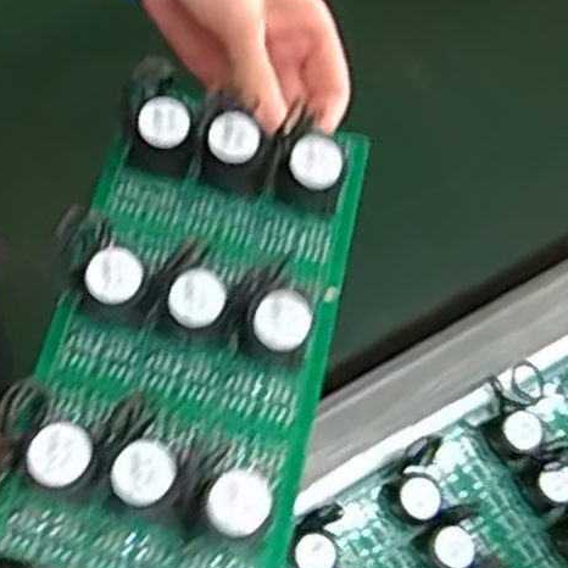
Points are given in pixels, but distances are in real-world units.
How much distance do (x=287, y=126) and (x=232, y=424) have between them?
0.121m

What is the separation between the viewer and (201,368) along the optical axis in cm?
37.2

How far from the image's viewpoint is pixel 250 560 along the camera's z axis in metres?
0.349

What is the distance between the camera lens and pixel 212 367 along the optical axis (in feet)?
1.224

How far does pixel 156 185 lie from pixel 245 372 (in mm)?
87

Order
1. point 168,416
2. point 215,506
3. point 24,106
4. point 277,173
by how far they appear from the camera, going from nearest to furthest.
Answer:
point 215,506 < point 168,416 < point 277,173 < point 24,106

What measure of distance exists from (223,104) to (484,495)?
287 mm

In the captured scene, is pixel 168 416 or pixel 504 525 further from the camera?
pixel 504 525

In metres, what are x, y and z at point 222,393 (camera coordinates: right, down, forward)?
(-0.024, 0.041, 0.371)

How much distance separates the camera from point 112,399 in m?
0.364

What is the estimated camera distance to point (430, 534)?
0.535 metres

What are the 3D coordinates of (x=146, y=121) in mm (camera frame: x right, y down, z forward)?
(-55, -65, 382)

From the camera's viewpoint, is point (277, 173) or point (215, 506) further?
point (277, 173)

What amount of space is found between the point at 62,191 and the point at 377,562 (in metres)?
1.002

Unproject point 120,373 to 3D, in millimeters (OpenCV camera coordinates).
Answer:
(-63, 34, 368)

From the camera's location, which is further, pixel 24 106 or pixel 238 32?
pixel 24 106

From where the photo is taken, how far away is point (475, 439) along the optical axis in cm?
56.8

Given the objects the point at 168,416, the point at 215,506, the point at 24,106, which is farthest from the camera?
the point at 24,106

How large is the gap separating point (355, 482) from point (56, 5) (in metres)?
1.081

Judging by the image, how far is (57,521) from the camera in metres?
0.342

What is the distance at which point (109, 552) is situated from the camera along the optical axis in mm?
342

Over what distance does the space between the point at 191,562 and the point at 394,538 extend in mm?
224

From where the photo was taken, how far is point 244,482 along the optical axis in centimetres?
33.1
